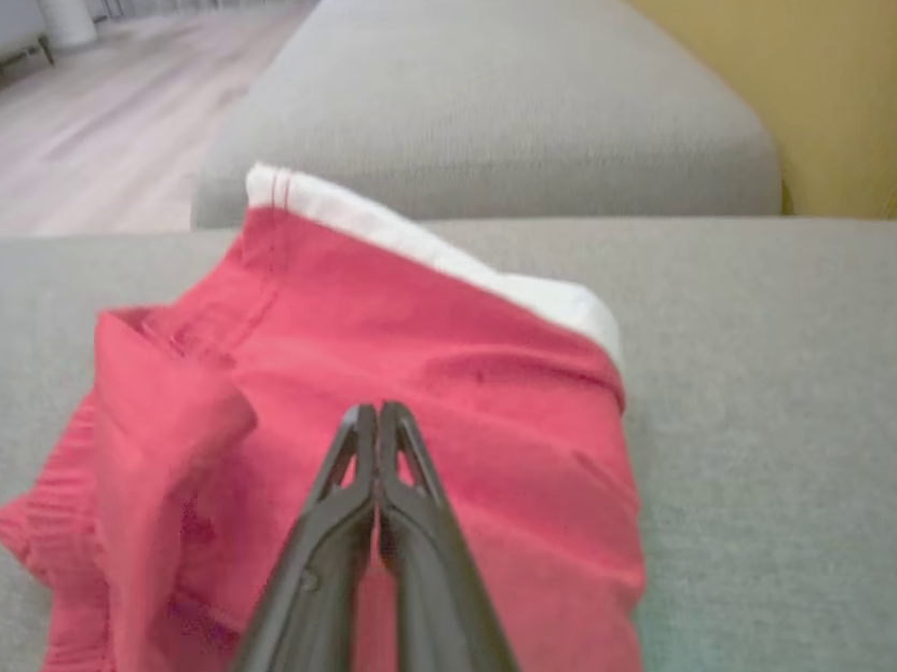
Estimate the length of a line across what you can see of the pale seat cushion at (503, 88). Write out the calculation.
Actual size ≈ 50.1 cm
Opposite edges: (249, 94), (724, 84)
Size in pixels = √((724 - 249)² + (94 - 84)²) = 475 px
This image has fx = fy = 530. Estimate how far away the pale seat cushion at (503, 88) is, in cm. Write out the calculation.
Distance from the camera = focal length × actual size / size in pixels = 530 × 50.1 / 475 = 55.9 cm
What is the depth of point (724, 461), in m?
0.17
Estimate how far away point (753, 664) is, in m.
0.13
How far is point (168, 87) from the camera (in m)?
2.01
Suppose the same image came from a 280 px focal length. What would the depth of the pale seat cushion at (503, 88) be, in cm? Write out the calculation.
Distance from the camera = focal length × actual size / size in pixels = 280 × 50.1 / 475 = 29.5 cm
